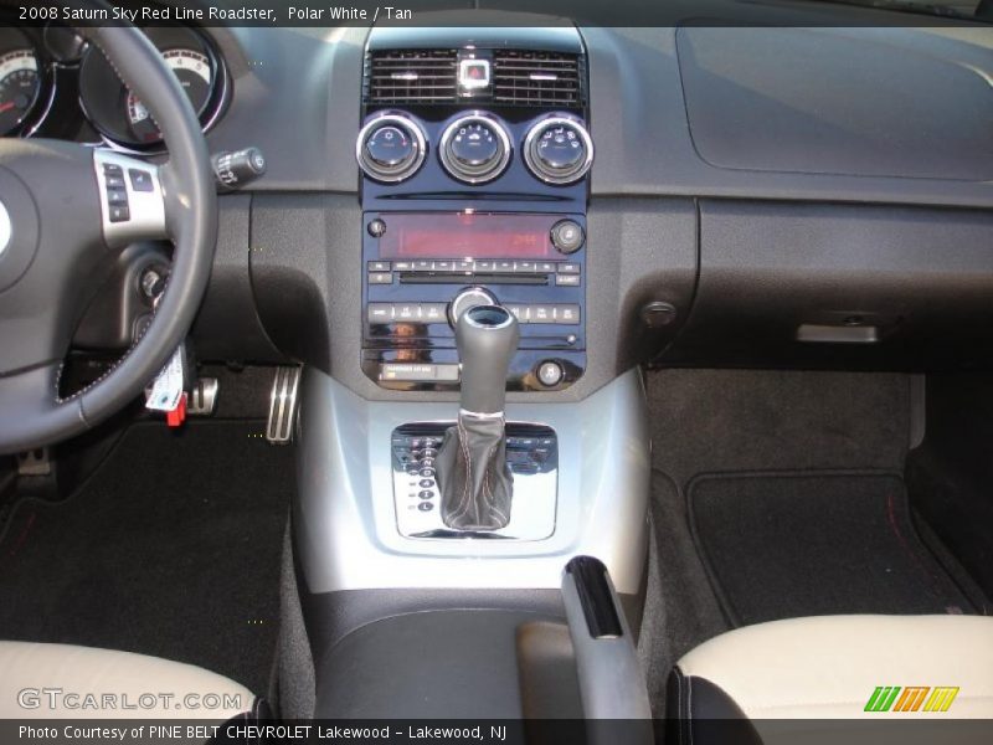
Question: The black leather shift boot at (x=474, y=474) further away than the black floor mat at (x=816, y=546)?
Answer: Nope

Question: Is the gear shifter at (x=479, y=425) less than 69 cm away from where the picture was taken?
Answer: Nope

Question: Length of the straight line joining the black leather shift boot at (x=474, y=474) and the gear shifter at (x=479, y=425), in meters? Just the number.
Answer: 0.064

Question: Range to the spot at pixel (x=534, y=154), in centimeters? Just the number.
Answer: 153.9

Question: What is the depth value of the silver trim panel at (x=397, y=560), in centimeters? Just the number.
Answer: 145.6

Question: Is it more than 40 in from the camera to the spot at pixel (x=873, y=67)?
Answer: Yep

